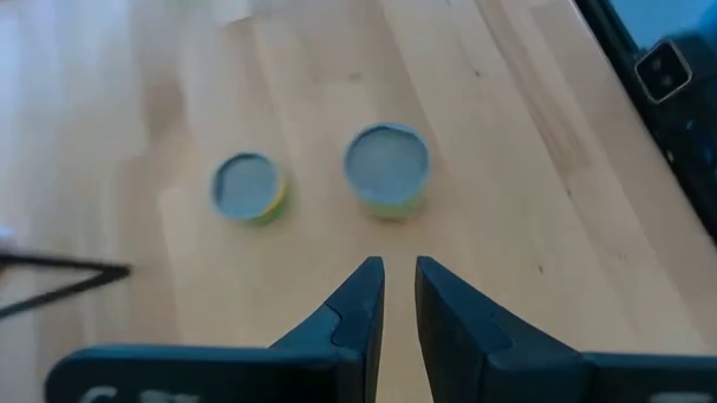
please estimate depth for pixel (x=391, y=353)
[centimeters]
I'd estimate 32.9 centimeters.
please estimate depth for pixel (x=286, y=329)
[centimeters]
I'd estimate 34.5 centimeters.
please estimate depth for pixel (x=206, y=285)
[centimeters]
I'd estimate 36.4 centimeters.
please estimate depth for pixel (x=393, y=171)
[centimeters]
I'd estimate 28.6 centimeters.
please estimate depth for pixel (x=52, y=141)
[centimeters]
I'd estimate 42.6 centimeters.
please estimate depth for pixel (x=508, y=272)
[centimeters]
I'd estimate 33.5 centimeters.
